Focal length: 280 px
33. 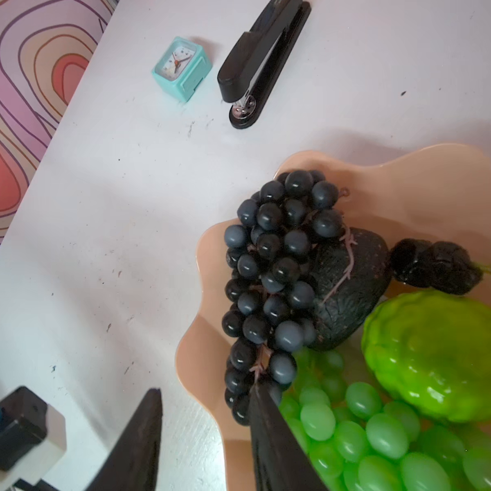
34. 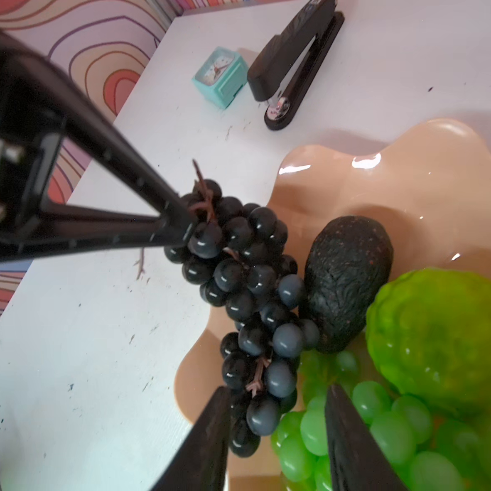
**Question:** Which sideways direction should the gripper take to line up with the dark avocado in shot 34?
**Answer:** right

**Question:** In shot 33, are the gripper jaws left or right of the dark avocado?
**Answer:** left

